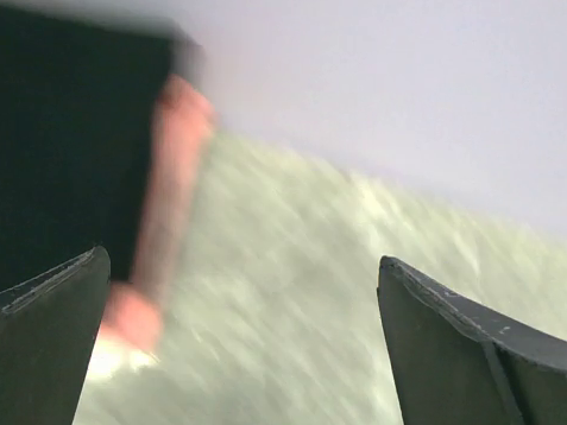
the spot at pixel 410,88 distance from viewpoint: 0.362 m
distance camera to the spot at pixel 49,330: 0.105 m
the spot at pixel 399,19 camera depth: 0.308 m
